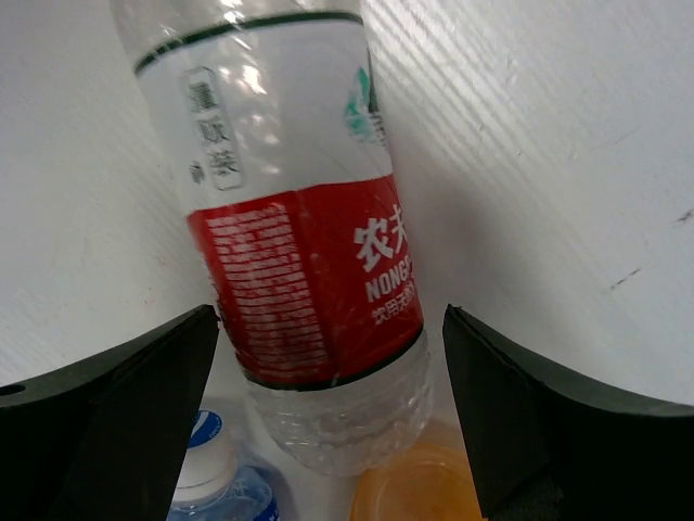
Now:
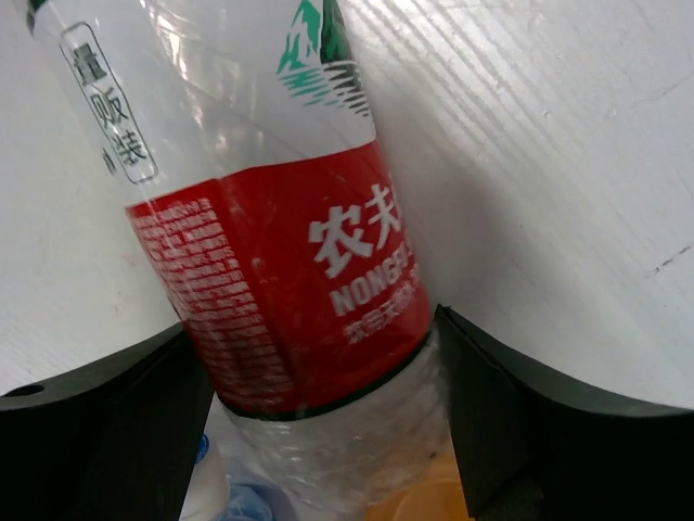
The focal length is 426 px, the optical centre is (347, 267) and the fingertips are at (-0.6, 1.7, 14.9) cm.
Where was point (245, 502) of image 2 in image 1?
[248, 482]
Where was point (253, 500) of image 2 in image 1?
[255, 481]
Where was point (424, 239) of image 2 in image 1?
[416, 251]
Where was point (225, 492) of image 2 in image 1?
[232, 468]
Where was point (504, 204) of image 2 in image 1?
[483, 227]
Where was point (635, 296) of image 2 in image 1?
[595, 309]
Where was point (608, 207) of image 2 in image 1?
[571, 233]
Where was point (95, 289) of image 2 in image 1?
[129, 284]
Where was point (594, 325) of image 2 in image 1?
[560, 331]
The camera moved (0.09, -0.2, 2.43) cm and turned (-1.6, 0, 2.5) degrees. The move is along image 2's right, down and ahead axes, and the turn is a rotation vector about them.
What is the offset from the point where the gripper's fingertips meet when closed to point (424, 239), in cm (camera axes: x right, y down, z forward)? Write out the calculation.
In image 1: (416, 251)
Lens distortion: small, but the shift is too small to rely on once the turn is undone
Estimated depth ≈ 14.0 cm
Right of the camera = (x − centre x) × depth ÷ focal length = (424 − 347) × 14.0 ÷ 426 = 2.5 cm
Down from the camera = (y − centre y) × depth ÷ focal length = (239 − 267) × 14.0 ÷ 426 = -0.9 cm
From the fingertips = (right, down, depth) − fingertips = (2.5, -0.9, 14.0) − (-0.6, 1.7, 14.9) = (3.1, -2.6, -0.9) cm
If I closed now, would that point be between the fingertips? no
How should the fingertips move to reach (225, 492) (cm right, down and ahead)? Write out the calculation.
In image 1: (232, 468)
Lens distortion: small
With the camera's turn undone = (232, 468) rotated by (1.6, 0, -2.5) degrees = (242, 458)
Shift in y = 458 − 492 = -34 px
Pixels from centre = 458 − 267 = 191 px
Depth = (focal length × move down − pixels from centre × move ahead) ÷ shift = (426 × (-0.2) − 191 × 2.43) ÷ (-34) = (-85.2 − 464.13) ÷ (-34) = -549.33 ÷ (-34) = 16.2 cm
Right of the camera = (x − centre x) × depth ÷ focal length = (225 − 347) × 16.2 ÷ 426 = -4.6 cm
Down from the camera = (y − centre y) × depth ÷ focal length = (492 − 267) × 16.2 ÷ 426 = 8.6 cm
From the fingertips = (right, down, depth) − fingertips = (-4.6, 8.6, 16.2) − (-0.6, 1.7, 14.9) = (-4.0, 6.9, 1.3) cm
If I closed now, would that point be between the fingertips? no
